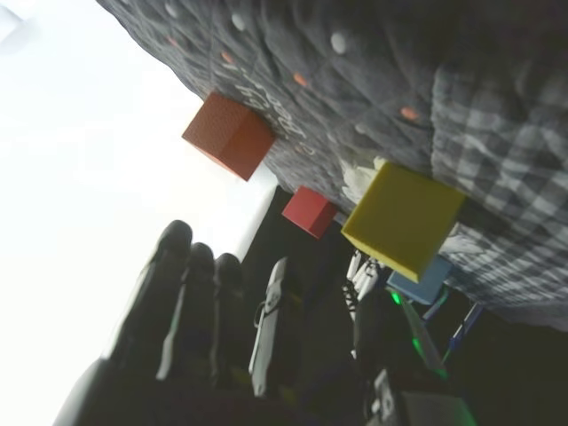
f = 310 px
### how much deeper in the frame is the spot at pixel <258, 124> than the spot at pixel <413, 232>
4.8 inches.

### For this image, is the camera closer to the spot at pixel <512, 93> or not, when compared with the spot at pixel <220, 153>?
Yes.

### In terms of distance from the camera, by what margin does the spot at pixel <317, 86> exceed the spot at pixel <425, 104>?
1.6 inches.

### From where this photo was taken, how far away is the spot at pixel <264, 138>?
12.3 inches.

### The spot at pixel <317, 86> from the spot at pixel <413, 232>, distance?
3.7 inches.

